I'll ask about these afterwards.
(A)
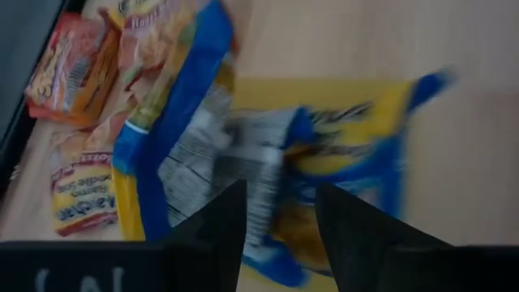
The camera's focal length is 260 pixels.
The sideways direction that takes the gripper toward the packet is left.
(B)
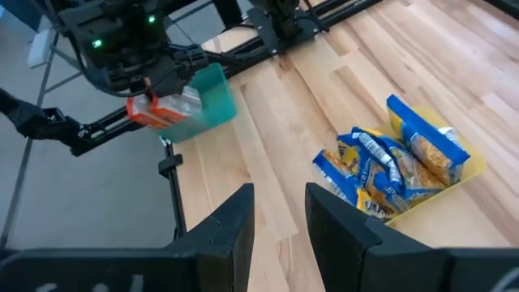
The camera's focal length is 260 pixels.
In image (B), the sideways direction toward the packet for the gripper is right.
